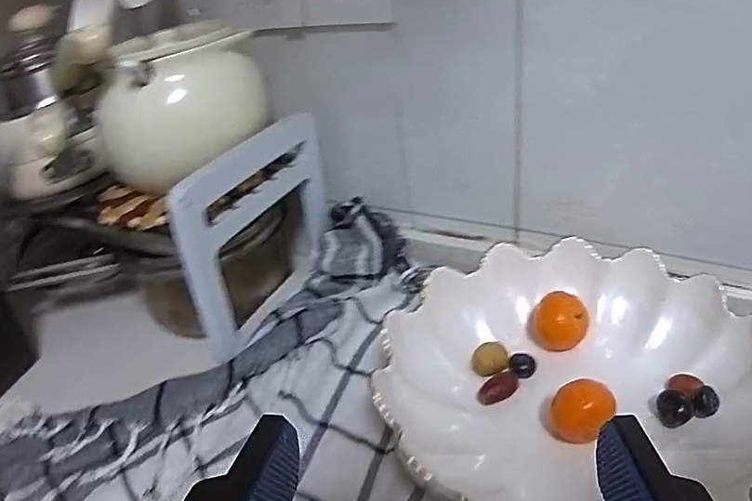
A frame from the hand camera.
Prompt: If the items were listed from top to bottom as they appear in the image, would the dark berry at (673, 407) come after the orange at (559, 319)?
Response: yes

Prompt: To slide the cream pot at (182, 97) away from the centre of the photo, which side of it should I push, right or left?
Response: right

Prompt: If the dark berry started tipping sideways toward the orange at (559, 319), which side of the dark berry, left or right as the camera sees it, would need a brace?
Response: left

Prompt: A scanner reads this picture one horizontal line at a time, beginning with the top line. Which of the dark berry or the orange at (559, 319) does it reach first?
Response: the orange

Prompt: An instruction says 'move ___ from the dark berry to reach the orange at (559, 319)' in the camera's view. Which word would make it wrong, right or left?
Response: right

